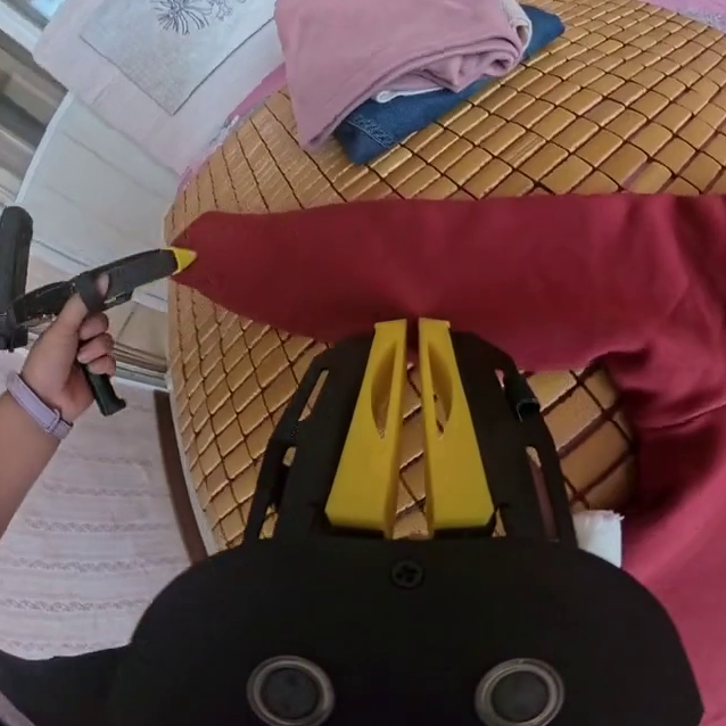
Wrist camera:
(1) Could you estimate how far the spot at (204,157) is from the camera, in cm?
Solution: 54.5 cm
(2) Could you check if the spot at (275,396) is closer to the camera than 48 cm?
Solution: yes
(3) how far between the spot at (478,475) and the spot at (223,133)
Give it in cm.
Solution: 74.8 cm
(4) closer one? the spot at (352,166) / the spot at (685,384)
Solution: the spot at (685,384)
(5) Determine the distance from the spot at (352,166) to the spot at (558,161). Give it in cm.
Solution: 19.3 cm
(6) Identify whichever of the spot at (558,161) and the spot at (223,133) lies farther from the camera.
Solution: the spot at (223,133)
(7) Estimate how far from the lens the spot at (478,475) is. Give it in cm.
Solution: 6.6 cm
